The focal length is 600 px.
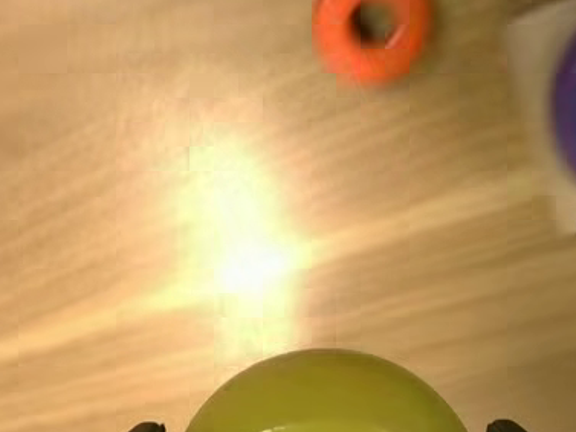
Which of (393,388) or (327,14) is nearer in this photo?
(393,388)

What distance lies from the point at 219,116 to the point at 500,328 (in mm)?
154

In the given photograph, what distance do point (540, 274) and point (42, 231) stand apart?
22.0cm

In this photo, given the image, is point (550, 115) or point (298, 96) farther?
point (298, 96)

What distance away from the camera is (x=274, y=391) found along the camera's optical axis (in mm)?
79

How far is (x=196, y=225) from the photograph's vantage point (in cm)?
26.3

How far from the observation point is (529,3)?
22.0 cm

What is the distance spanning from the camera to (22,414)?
0.306 meters

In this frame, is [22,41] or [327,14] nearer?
[327,14]

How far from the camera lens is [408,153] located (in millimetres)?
243

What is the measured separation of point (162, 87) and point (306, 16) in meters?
0.064

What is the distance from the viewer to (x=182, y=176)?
25.7 centimetres

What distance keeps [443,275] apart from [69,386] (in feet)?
0.624

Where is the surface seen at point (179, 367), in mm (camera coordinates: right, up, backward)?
(-52, -73, -287)

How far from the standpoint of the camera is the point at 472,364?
0.883 ft

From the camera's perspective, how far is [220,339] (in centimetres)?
28.0

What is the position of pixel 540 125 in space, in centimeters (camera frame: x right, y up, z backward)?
(10.0, 3.6, -23.3)
